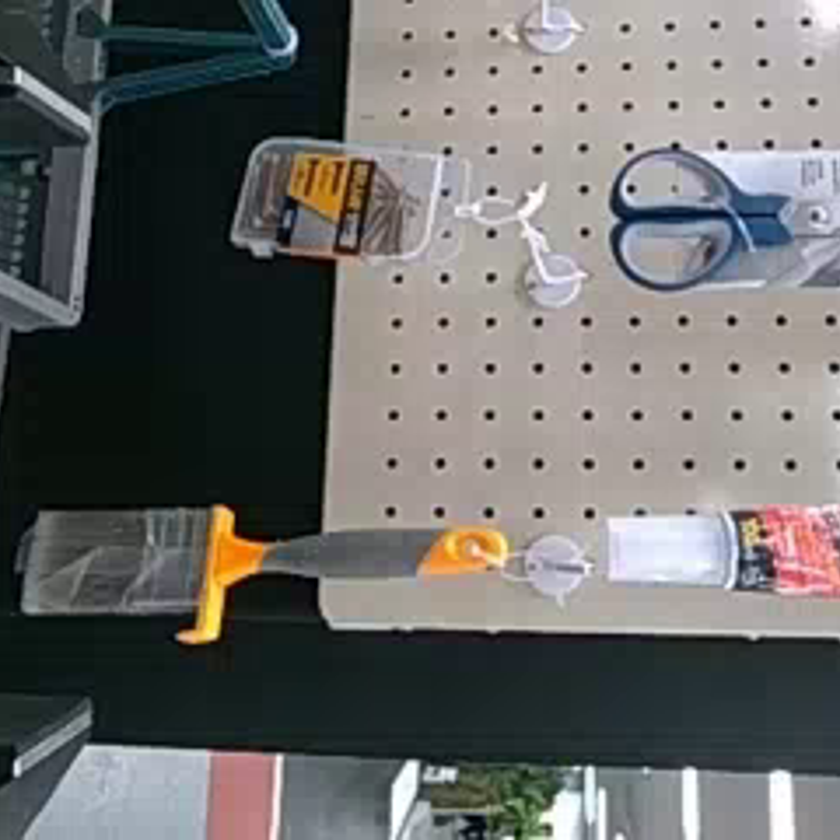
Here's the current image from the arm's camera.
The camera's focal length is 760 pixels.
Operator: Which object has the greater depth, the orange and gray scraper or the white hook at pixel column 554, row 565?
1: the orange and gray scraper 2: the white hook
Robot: 2
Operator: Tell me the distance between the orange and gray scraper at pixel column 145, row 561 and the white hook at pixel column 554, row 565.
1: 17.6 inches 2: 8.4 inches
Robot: 2
